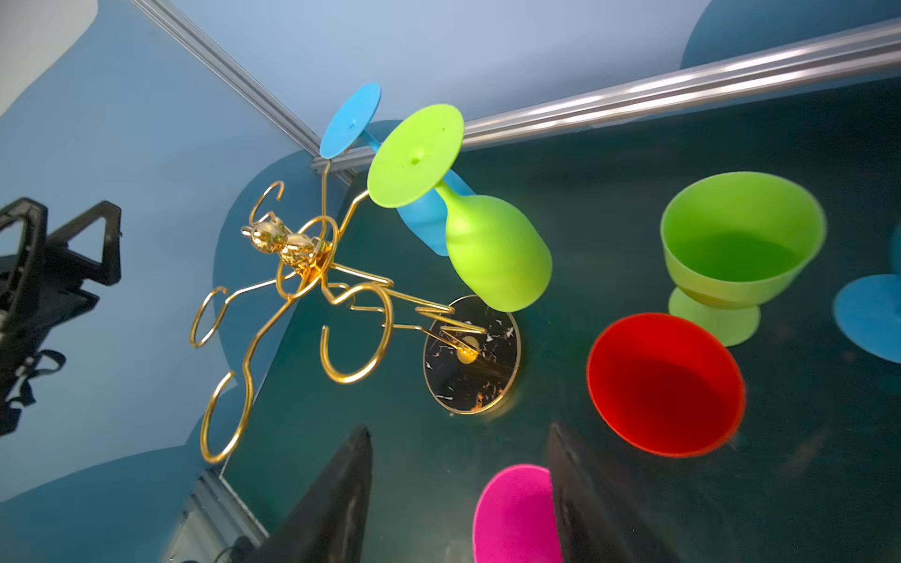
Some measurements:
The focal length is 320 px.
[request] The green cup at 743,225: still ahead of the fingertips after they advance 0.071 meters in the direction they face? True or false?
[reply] True
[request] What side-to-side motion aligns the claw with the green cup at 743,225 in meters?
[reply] Close to 0.236 meters to the right.
